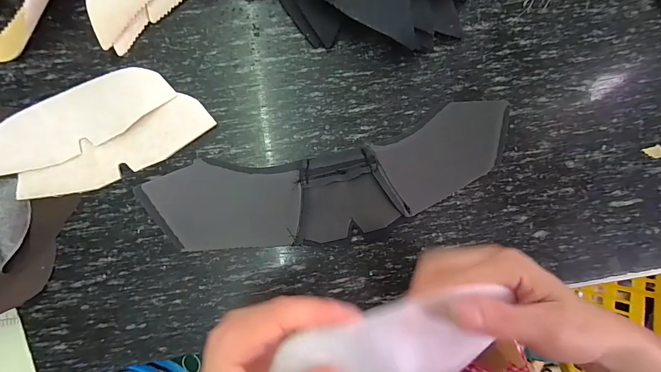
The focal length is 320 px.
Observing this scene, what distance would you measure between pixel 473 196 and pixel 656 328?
51.7 cm

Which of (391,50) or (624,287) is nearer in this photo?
(391,50)

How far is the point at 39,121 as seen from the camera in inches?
11.04

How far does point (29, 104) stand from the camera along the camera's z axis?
28.5 centimetres

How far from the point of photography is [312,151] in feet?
0.961

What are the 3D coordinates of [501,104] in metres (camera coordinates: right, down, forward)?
(0.161, -0.076, 0.302)

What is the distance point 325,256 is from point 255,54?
0.642 ft

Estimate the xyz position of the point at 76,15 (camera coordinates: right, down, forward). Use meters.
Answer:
(-0.233, -0.156, 0.295)

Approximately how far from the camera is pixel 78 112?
28.2 cm

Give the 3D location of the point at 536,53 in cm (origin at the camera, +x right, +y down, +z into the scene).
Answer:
(19.9, -12.8, 31.0)

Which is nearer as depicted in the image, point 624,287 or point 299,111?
point 299,111

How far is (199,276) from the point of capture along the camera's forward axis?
0.911 feet

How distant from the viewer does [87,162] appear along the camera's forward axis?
0.910ft

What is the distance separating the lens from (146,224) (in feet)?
0.920

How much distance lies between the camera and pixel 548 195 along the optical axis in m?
0.297

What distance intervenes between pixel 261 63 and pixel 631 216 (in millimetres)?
373

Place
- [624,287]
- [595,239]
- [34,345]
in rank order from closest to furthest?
[34,345] → [595,239] → [624,287]

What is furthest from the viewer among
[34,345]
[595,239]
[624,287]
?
[624,287]

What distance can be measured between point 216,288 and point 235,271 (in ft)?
0.070

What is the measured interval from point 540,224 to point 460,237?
0.250 feet

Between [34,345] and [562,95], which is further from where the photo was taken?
[562,95]

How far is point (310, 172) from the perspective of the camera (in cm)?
28.5

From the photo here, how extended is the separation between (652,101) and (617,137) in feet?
0.161
